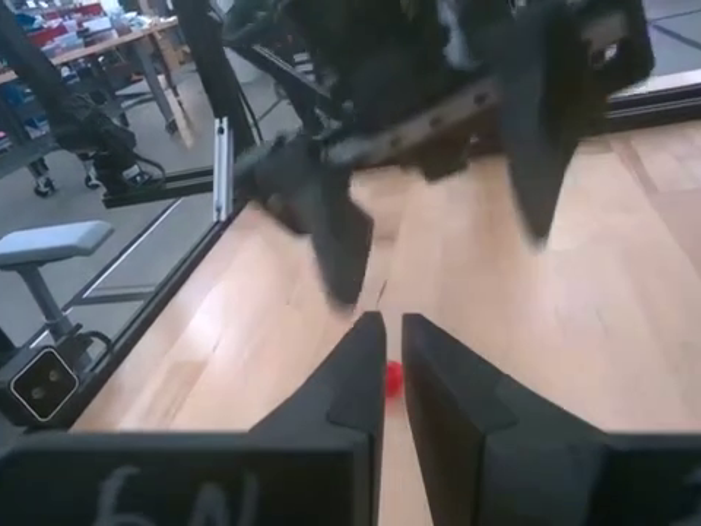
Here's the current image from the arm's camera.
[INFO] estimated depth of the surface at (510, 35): 16.4 cm.
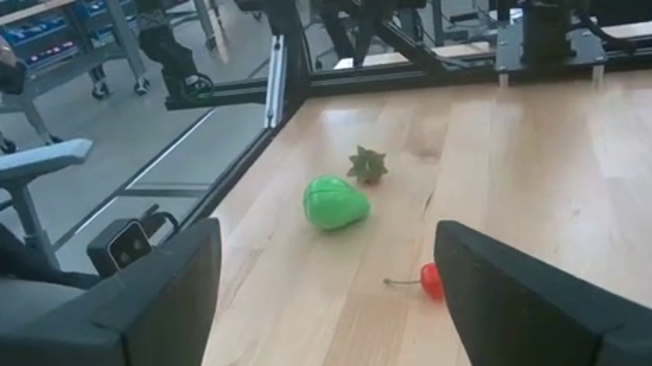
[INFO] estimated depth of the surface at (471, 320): 9.6 cm.
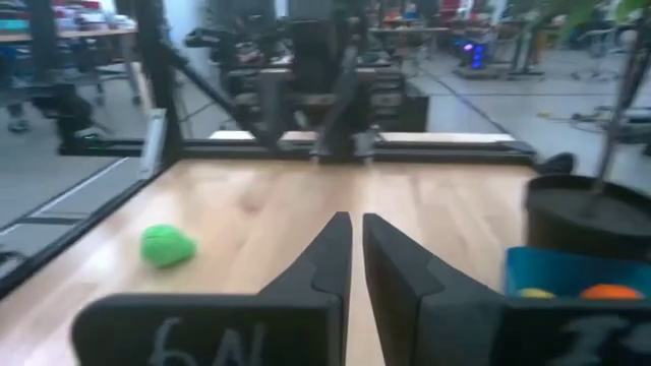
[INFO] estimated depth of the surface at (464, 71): 522.3 cm.
